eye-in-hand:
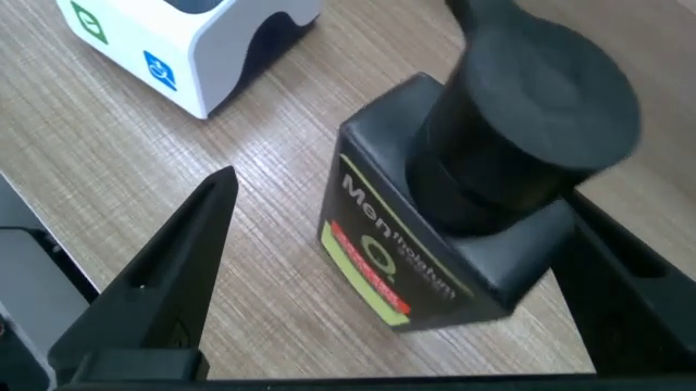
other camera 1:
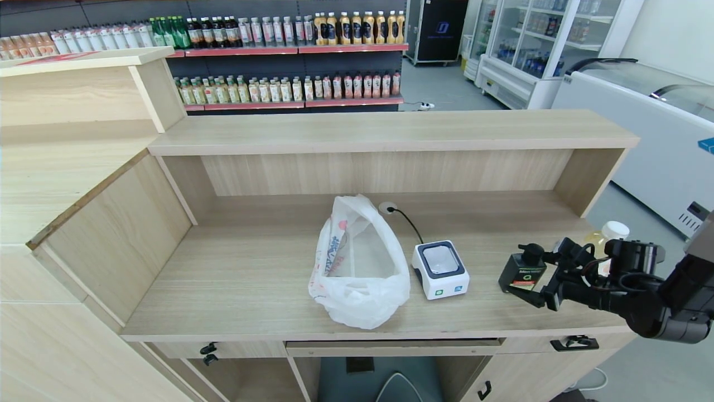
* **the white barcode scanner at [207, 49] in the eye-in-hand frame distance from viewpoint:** 16.1 cm.
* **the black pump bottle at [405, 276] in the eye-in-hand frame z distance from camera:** 11.6 cm.
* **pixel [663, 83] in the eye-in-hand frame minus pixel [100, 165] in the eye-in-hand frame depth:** 8.4 cm.
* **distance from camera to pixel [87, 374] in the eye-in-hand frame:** 5.7 cm.
